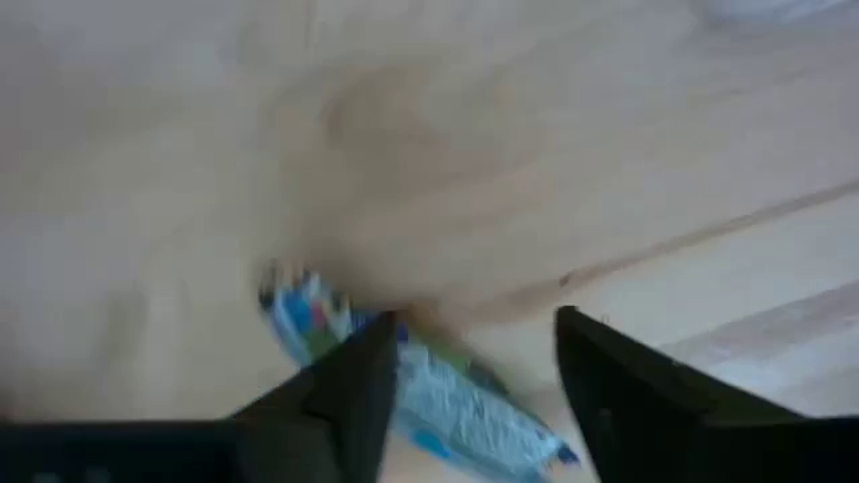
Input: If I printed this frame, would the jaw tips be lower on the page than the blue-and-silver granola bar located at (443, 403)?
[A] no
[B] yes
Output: [A] no
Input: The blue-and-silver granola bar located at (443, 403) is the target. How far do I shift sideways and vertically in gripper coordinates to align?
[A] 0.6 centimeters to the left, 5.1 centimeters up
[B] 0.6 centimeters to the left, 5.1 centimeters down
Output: [B] 0.6 centimeters to the left, 5.1 centimeters down
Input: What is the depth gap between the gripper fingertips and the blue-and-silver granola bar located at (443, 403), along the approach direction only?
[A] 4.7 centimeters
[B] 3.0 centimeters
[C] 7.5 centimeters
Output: [B] 3.0 centimeters
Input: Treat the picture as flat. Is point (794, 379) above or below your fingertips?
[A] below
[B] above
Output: [A] below
